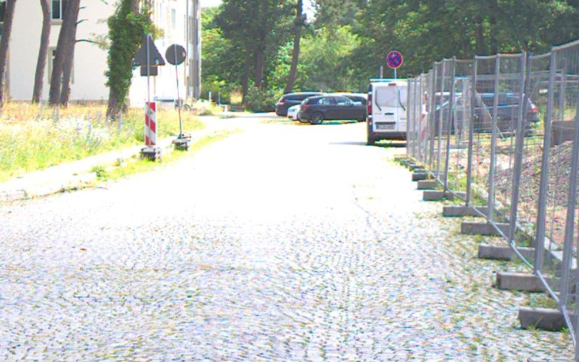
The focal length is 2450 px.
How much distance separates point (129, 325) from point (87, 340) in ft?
3.48

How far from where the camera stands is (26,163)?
146 feet

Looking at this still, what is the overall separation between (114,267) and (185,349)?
6505mm

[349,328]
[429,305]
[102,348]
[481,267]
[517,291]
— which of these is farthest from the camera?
[481,267]

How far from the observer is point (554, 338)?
15.7 m

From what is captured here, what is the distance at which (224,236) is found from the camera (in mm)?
25382

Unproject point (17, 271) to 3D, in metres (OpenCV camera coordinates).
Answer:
(-2.26, 0.75, 20.27)

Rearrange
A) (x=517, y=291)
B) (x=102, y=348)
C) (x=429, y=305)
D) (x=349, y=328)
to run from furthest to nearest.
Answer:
1. (x=517, y=291)
2. (x=429, y=305)
3. (x=349, y=328)
4. (x=102, y=348)

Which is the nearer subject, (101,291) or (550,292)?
(101,291)

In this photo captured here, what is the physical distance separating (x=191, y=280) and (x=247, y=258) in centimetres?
250

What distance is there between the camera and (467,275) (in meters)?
20.6

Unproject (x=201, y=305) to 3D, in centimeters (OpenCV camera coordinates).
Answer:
(-62, 87, 1719)

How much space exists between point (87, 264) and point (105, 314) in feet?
15.3

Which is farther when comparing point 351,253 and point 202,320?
point 351,253

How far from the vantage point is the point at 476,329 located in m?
16.1

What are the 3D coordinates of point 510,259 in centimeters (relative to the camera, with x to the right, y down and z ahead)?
(203, 72, 2275)

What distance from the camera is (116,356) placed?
44.6 feet

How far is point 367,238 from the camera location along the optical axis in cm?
2541

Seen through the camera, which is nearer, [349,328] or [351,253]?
[349,328]

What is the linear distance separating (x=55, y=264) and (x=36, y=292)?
2.90m

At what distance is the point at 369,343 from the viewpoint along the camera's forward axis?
15144 mm

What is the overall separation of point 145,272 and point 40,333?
214 inches

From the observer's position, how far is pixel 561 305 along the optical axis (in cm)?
1670
